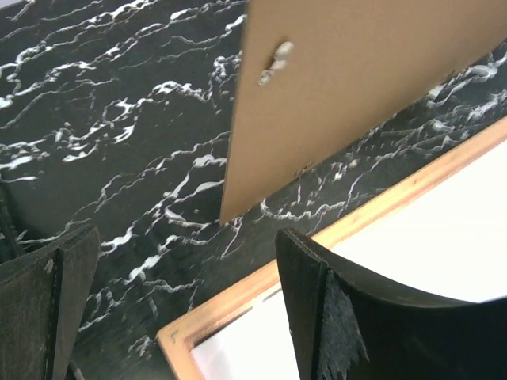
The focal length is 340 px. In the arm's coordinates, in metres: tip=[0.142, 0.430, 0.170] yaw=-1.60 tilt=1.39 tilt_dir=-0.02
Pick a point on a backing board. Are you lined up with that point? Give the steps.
Backing board: at (358, 87)
Going straight down, the gripper lands at: (201, 304)
Offset right in the image ≈ 0.115 m
Offset up in the image ≈ 0.120 m
Image right, in the arm's axes = (cos(yaw), sin(yaw)) = (cos(-1.60), sin(-1.60)) = (-0.029, -1.000)
Image up, in the arm's axes = (-sin(yaw), cos(yaw)) = (1.000, -0.029)
Move = offset right * image right + offset up * image up = 0.115 * (-0.029, -1.000) + 0.120 * (1.000, -0.029) = (0.117, -0.118) m
Target = tip + move = (0.142, 0.430) + (0.117, -0.118) = (0.259, 0.312) m
Length of the move = sqrt(0.117^2 + (-0.118)^2) = 0.166 m
Lined up (within 0.02 m)? 0.166 >= 0.02, so no
